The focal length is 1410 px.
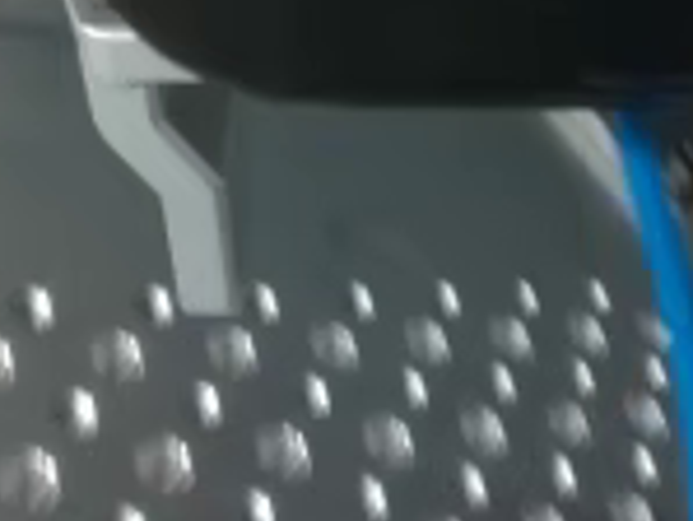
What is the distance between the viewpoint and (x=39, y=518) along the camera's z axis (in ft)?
0.60

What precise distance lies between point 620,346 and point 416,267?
0.04 metres

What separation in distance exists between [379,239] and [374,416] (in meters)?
0.05

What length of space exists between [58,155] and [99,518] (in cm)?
7.4

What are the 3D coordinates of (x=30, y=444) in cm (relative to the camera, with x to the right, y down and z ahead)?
(-4.2, 2.4, 19.0)

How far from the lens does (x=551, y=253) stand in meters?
0.28

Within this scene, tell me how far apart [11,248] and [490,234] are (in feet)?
0.33

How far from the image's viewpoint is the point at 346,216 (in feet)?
0.86

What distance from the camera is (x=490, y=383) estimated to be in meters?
0.24

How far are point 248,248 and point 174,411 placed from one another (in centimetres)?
4.3

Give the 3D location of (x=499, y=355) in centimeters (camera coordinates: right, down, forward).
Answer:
(2.7, 1.7, 25.1)

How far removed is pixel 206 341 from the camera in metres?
0.22

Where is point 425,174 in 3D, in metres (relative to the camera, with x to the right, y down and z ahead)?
(0.016, -0.017, 0.286)

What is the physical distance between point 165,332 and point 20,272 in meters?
0.02

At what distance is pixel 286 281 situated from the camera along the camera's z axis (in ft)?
0.79

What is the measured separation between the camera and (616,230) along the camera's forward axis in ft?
1.00

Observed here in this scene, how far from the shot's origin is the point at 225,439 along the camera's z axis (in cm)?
20.6

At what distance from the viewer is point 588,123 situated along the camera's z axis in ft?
1.10
